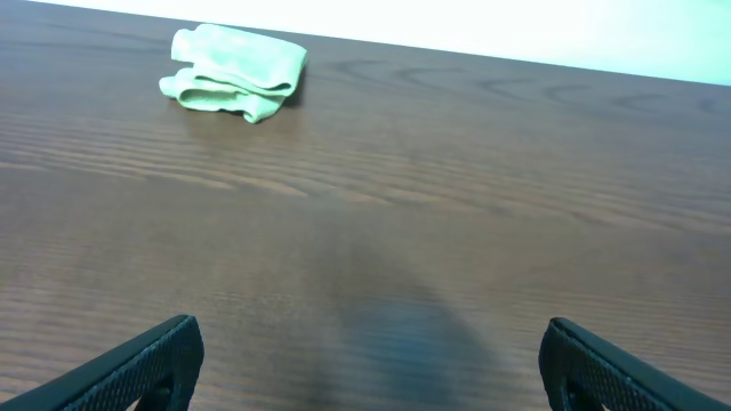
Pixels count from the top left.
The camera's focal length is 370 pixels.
Question: What depth does the camera see point 106,21 at, in centimetres? Tell me briefly.
Answer: Estimated at 52.0 cm.

Question: Distance of point 684,62 from the lens, in centimetres? Tell me briefly.
Answer: Maybe 58.7 cm.

Question: What's the camera's distance to point 130,111, in centimetres? Tell me briefly.
Answer: Looks like 37.7 cm.

Question: Can you tell how far point 538,337 is from the camera, in centimetres? Tell me briefly.
Answer: Around 25.0 cm.

Question: how far is it point 428,73 to point 684,62
Give it in centimetres. Tell me briefly.
Answer: 43.1 cm or so.

Question: Is point 428,73 more distant from the camera than 30 cm?
Answer: yes

